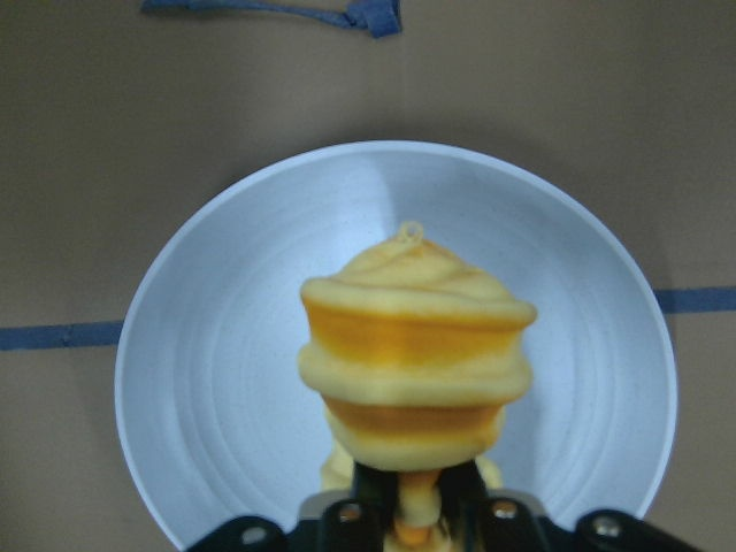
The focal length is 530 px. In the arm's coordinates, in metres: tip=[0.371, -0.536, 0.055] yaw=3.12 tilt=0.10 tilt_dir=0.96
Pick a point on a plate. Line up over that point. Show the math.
Plate: at (223, 428)
Where the gripper would land: (409, 468)
Error right in the picture ≈ -0.076 m
Error up in the picture ≈ -0.016 m, after correcting for the viewing angle (in raw pixels, the point is above the landing spot)
Picture right, in the arm's axes = (cos(yaw), sin(yaw)) = (cos(3.12), sin(3.12)) = (-1.000, 0.022)
Picture up, in the arm's axes = (-sin(yaw), cos(yaw)) = (-0.022, -1.000)
Move = error right · picture right + error up · picture up = -0.076 · (-1.000, 0.022) + (-0.016) · (-0.022, -1.000) = (0.076, 0.014) m
Goal = tip + move = (0.371, -0.536) + (0.076, 0.014) = (0.447, -0.522) m
Distance to move = √(0.076² + 0.014²) = 0.077 m
Lined up already (within 0.02 m)? 0.077 ≥ 0.02, so no
